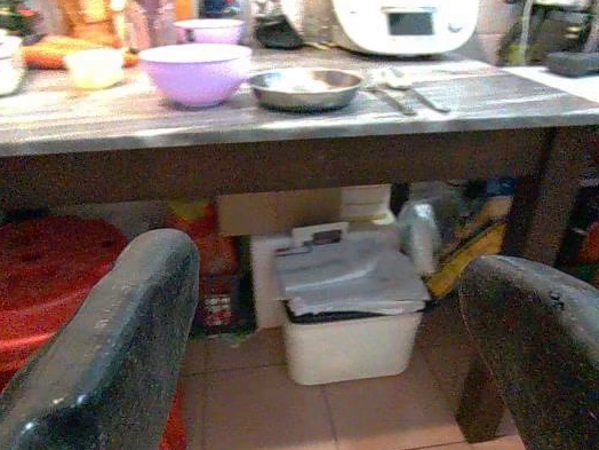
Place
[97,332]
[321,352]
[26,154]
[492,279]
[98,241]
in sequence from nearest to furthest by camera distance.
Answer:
[97,332] → [492,279] → [26,154] → [98,241] → [321,352]

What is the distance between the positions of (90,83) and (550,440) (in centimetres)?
77.0

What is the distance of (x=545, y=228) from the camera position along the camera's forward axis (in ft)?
2.289

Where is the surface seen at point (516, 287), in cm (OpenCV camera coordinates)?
(4.0, 1.2, 8.5)

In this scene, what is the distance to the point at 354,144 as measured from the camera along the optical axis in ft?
1.878

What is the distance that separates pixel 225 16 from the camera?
3.411ft

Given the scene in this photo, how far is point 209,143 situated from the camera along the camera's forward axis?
21.17 inches

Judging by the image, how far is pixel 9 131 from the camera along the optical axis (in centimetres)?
54.7

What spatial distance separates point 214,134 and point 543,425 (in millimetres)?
498

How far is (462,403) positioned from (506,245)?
1.363 ft

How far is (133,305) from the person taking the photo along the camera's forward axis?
70mm

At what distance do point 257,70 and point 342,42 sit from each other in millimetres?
258

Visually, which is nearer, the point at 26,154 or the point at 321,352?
the point at 26,154

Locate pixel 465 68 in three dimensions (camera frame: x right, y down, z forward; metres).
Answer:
(0.306, -0.288, 0.850)

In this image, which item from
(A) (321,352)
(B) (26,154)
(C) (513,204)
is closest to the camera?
(B) (26,154)

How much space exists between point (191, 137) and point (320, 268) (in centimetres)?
59.7

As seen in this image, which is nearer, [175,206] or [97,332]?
[97,332]

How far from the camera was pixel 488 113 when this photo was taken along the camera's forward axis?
1.906ft

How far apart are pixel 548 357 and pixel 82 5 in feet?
3.663

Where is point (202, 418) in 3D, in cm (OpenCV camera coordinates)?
(-21.7, 43.6, 103.9)

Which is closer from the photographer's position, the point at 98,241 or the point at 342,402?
the point at 98,241

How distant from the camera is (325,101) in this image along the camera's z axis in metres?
0.567

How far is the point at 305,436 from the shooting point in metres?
0.996
